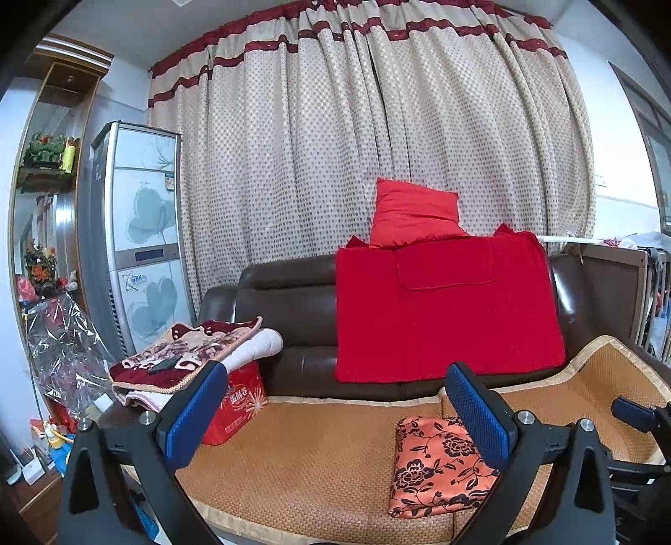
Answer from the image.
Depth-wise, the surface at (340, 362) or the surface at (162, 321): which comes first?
the surface at (340, 362)

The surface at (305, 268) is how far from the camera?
about 1.087 m

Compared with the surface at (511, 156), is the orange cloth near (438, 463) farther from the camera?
no

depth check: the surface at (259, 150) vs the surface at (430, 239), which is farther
the surface at (259, 150)

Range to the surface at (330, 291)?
about 1.013 m

